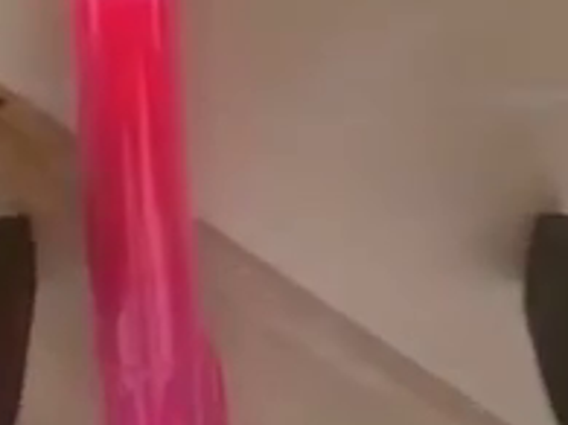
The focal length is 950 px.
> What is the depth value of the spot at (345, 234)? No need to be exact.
11 centimetres
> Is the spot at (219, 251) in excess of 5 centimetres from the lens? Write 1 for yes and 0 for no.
1
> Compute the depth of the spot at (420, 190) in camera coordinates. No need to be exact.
11 centimetres
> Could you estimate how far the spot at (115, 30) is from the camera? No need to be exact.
9 centimetres
